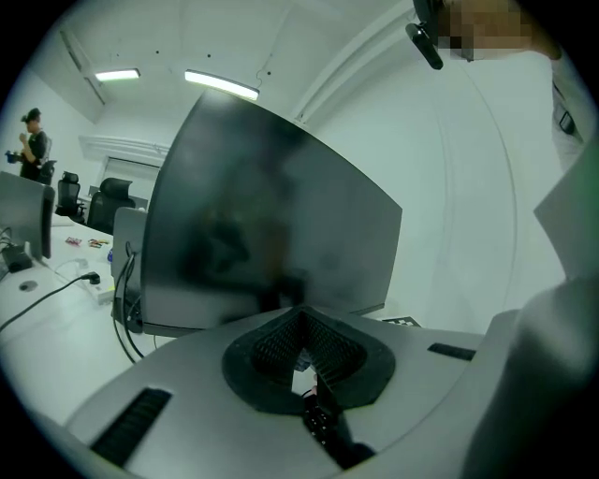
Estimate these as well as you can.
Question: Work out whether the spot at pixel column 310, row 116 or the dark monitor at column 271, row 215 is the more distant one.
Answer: the spot at pixel column 310, row 116

